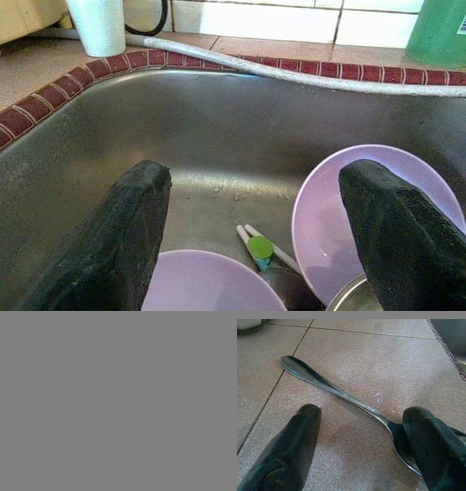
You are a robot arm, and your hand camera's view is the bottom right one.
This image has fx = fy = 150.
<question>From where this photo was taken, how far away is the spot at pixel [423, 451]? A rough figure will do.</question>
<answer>It's roughly 3 inches from the lens.</answer>
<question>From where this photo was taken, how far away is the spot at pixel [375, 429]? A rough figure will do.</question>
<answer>It's roughly 4 inches from the lens.</answer>
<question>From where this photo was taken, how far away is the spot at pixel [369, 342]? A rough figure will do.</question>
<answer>It's roughly 7 inches from the lens.</answer>
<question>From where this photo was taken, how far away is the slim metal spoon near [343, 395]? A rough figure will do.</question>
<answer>It's roughly 5 inches from the lens.</answer>
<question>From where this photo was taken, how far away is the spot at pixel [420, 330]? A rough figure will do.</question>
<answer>It's roughly 9 inches from the lens.</answer>
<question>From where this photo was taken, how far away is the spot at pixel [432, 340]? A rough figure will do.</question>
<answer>It's roughly 8 inches from the lens.</answer>
